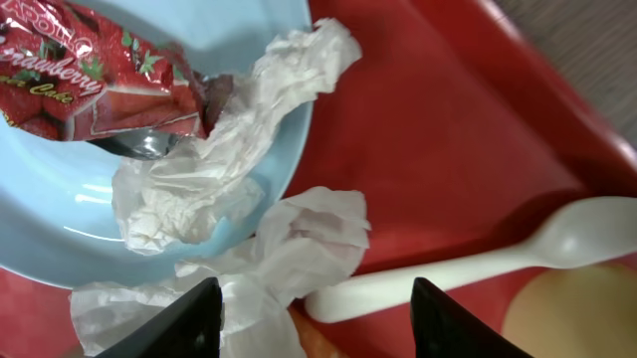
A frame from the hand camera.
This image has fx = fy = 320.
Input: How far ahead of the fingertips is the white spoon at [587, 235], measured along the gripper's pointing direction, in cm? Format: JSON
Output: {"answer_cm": 4.2}
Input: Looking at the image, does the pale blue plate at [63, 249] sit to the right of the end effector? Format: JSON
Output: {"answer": false}
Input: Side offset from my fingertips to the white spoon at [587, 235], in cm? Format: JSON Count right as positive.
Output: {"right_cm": 11.6}
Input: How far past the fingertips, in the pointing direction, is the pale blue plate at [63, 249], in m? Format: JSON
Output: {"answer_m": 0.050}
